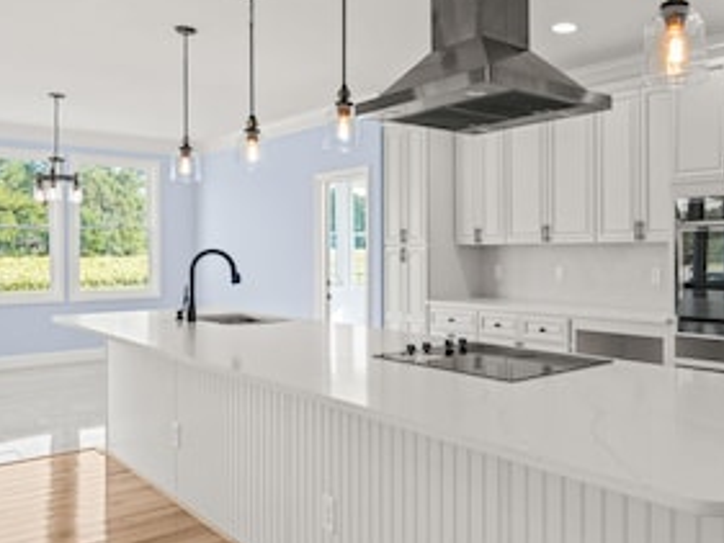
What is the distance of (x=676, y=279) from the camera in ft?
13.0

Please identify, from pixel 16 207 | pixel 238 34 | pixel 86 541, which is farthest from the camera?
pixel 16 207

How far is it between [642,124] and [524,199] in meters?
1.10

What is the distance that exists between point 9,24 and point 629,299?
426 centimetres

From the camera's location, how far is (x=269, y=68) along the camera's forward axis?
5578 mm

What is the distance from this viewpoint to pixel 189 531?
365 cm

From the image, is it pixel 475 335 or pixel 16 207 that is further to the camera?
pixel 16 207

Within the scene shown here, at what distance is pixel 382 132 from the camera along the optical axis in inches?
245

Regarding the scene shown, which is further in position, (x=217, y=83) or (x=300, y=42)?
(x=217, y=83)

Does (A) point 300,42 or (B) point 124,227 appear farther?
(B) point 124,227

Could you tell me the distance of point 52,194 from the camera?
6.39 metres

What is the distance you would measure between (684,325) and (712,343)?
188 mm

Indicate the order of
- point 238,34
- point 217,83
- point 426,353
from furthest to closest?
1. point 217,83
2. point 238,34
3. point 426,353

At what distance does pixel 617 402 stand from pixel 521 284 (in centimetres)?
395

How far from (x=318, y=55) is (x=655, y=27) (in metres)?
3.56

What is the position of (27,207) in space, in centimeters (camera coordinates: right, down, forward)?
(-348, -72, 873)

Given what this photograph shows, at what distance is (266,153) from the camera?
8209 millimetres

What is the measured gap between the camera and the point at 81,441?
545 centimetres

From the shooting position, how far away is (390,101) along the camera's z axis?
2.58m

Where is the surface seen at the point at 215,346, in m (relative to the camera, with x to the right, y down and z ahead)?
(-0.57, 0.30, 3.23)

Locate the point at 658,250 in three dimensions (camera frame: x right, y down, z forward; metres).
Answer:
(2.00, -0.14, 4.59)

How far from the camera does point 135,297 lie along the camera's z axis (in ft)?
30.8

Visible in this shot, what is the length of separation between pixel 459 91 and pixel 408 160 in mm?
3523
